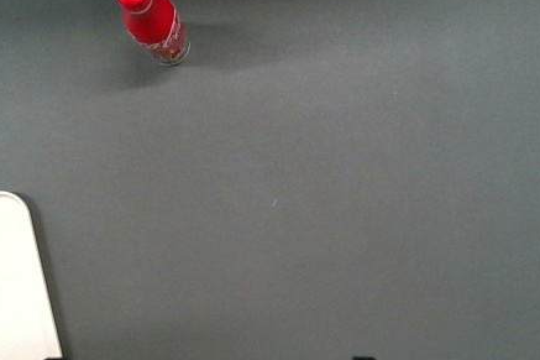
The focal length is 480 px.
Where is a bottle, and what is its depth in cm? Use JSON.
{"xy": [151, 19], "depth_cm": 43.2}
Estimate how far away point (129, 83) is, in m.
0.583
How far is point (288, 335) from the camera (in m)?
0.604
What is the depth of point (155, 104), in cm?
58.5
